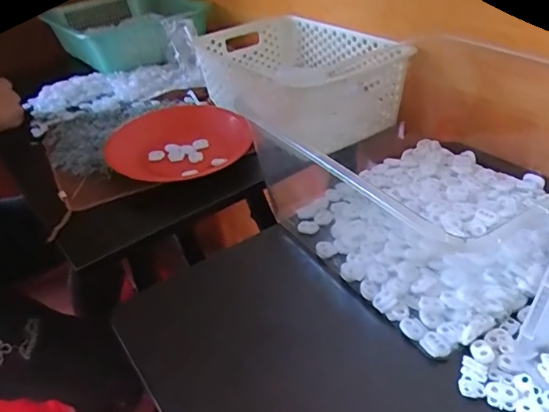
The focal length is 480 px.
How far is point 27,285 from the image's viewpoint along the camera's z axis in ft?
3.55

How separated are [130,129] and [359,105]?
0.35 m

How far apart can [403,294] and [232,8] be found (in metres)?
0.84

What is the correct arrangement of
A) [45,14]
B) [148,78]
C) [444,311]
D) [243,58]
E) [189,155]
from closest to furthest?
[444,311], [189,155], [243,58], [148,78], [45,14]

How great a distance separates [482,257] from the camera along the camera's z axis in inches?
17.48

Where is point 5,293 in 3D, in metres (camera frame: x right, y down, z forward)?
(-0.615, 0.200, 1.091)

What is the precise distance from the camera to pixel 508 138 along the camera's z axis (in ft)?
2.13

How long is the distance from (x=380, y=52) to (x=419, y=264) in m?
0.40

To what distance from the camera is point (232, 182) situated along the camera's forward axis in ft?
1.99

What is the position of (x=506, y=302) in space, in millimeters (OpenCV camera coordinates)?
(195, 81, 401)

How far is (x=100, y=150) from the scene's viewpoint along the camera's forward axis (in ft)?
2.48

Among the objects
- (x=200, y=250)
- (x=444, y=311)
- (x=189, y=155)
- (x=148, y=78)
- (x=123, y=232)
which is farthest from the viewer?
(x=148, y=78)

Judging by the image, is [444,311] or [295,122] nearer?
[444,311]

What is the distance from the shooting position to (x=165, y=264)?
59.7 cm

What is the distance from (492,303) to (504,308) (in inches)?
0.42

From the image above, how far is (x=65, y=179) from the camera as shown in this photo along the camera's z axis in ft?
2.32

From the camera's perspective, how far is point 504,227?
0.46 meters

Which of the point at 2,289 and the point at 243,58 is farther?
the point at 2,289

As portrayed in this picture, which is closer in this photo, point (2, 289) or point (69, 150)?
point (69, 150)

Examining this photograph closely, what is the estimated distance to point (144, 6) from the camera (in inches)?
53.44

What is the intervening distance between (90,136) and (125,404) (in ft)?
1.48

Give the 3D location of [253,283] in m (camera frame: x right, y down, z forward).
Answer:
(-0.021, 0.079, 0.488)

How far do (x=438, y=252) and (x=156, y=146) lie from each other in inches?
17.52
